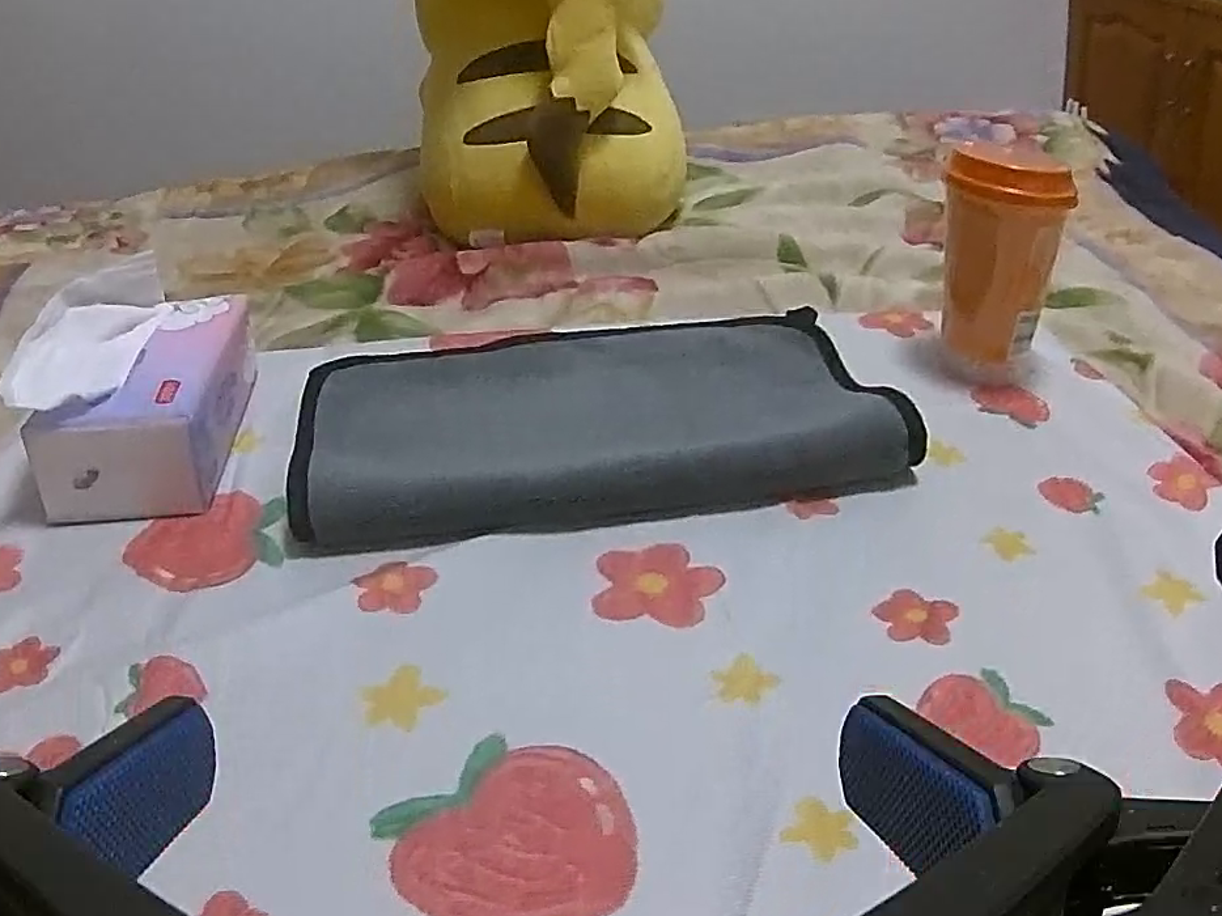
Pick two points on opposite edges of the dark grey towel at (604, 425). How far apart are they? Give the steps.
Actual span: about 29.3 cm
Endpoints: (291, 460), (901, 393)
Span in pixels = sqrt((901 - 291)^2 + (460 - 393)^2) = 614 px
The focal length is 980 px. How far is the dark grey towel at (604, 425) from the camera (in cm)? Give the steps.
Distance from the camera = focal length * actual span / span in pixels = 980 * 29.3 / 614 = 46.8 cm
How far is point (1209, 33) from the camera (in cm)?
124.5
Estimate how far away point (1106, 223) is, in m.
0.843
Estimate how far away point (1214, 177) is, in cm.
133.4
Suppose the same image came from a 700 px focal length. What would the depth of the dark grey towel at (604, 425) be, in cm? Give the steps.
Distance from the camera = focal length * actual span / span in pixels = 700 * 29.3 / 614 = 33.4 cm
